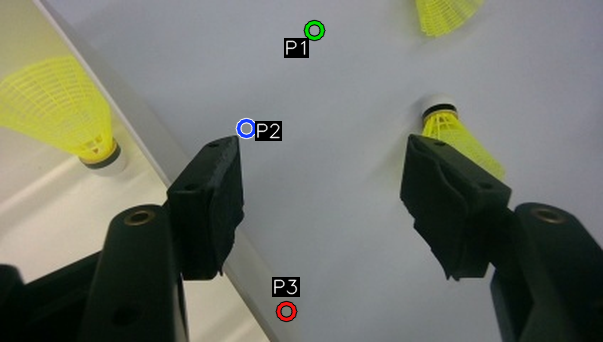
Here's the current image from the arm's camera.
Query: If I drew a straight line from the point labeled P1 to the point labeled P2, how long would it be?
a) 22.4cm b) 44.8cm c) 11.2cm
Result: c) 11.2cm
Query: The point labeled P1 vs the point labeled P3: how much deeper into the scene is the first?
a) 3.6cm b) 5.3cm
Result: b) 5.3cm
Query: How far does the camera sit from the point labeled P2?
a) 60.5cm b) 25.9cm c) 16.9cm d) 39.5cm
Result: b) 25.9cm
